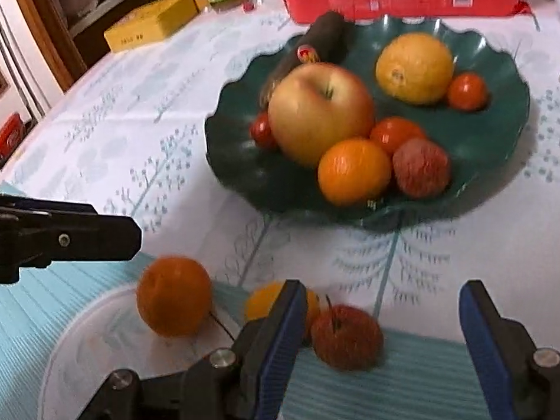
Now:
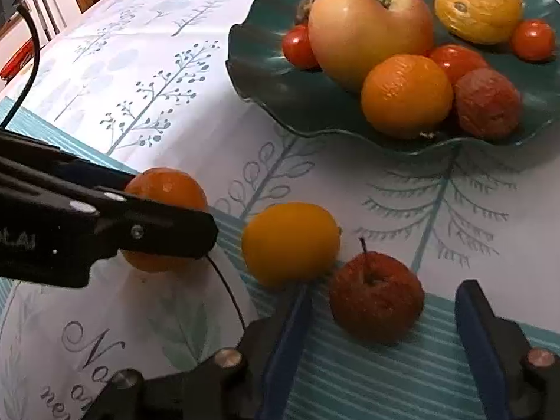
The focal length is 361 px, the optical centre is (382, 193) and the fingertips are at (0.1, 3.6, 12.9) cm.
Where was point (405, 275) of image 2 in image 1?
[365, 319]
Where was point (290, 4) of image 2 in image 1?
[254, 88]
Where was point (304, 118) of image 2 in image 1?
[276, 199]
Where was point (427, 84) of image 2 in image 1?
[366, 164]
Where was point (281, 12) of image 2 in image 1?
[247, 95]
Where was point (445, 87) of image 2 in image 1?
[383, 163]
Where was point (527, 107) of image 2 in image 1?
[458, 162]
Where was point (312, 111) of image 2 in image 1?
[282, 191]
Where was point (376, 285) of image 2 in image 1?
[342, 329]
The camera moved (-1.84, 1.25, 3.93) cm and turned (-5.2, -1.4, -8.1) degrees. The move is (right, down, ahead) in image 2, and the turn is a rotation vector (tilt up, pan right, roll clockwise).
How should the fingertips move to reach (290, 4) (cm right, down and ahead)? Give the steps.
Same point in image 1: (254, 88)
Lens distortion: too large to triangulate
Estimated depth ≈ 24.6 cm
Right of the camera ≈ -7.1 cm
Down from the camera ≈ -14.7 cm
From the fingertips = (right, down, depth) − fingertips = (-7.1, -14.7, 24.6) − (0.1, 3.6, 12.9) = (-7.2, -18.3, 11.7) cm
Would closing now pinch that exact spot? no
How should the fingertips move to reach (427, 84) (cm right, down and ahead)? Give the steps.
Same point in image 1: (366, 164)
Lens distortion: too large to triangulate
Estimated depth ≈ 14.0 cm
Right of the camera ≈ 1.8 cm
Down from the camera ≈ -4.4 cm
From the fingertips = (right, down, depth) − fingertips = (1.8, -4.4, 14.0) − (0.1, 3.6, 12.9) = (1.7, -8.0, 1.1) cm
Would closing now pinch that exact spot? no
